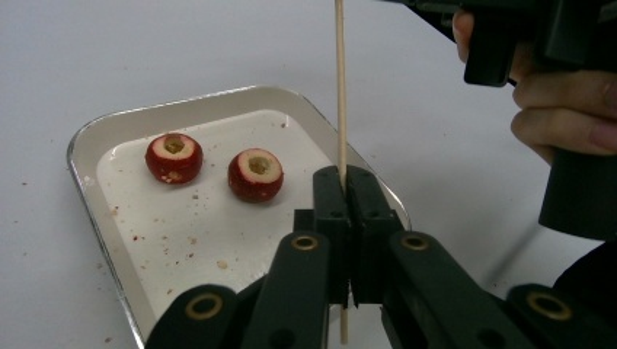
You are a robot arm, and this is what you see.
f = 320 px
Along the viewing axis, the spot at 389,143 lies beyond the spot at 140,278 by 0.120 m.
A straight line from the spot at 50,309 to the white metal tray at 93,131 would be 0.089 m long.
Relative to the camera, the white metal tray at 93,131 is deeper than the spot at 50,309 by 0.041 m.
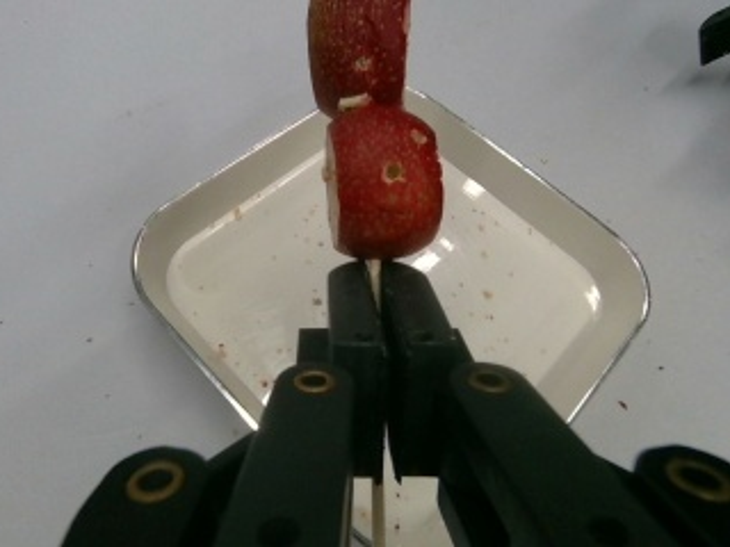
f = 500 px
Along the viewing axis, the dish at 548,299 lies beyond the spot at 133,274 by 0.042 m.
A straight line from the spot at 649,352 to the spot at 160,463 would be 0.197 m long.
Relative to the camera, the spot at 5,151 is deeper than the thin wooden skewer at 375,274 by 0.097 m.
